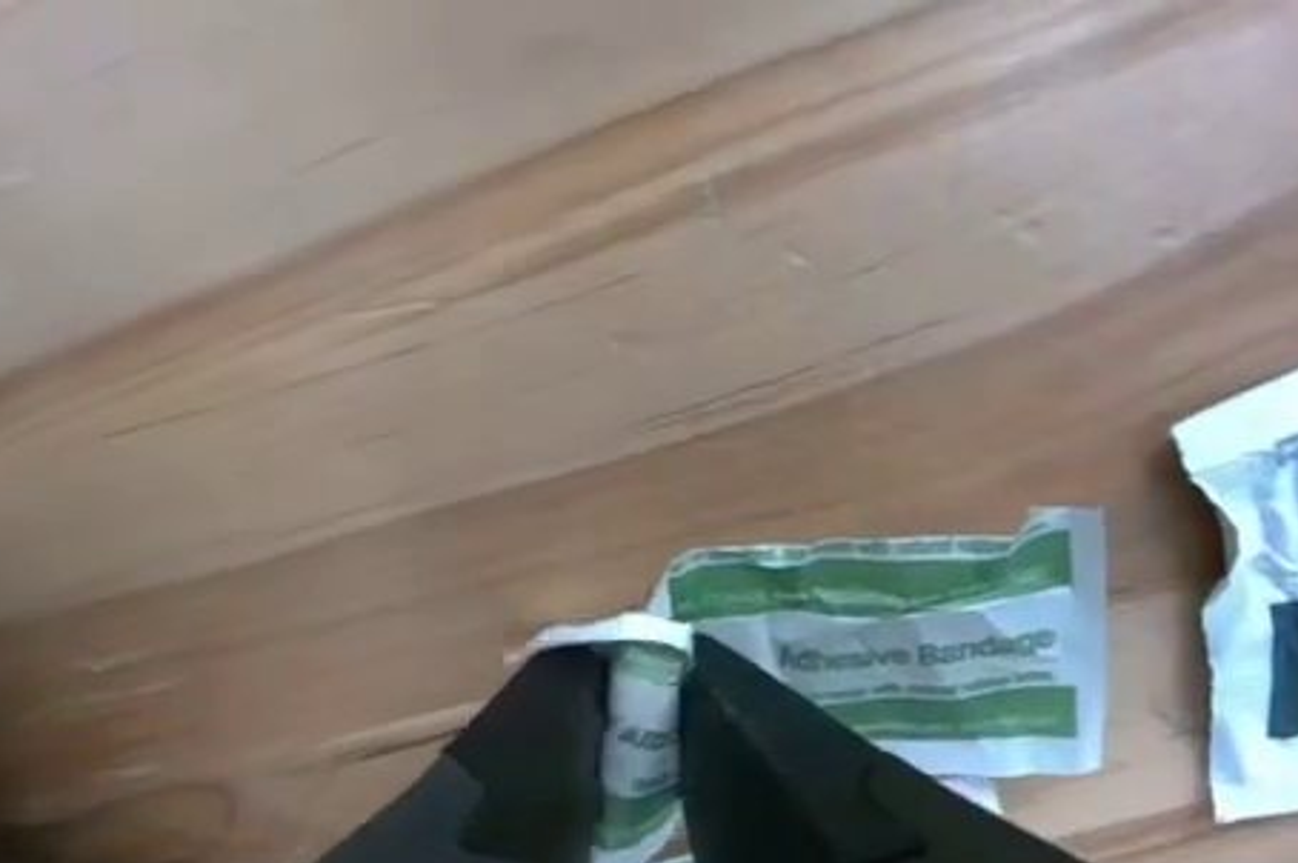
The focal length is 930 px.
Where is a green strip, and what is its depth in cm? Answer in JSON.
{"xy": [756, 581], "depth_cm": 9.4}
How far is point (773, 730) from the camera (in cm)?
7.8
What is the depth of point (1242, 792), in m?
0.103
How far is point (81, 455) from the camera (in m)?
0.090
